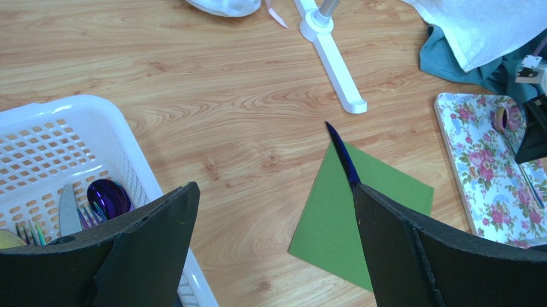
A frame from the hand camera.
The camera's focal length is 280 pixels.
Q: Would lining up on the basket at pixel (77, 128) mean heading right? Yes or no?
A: no
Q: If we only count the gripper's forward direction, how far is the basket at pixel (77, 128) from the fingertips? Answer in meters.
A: 0.126 meters
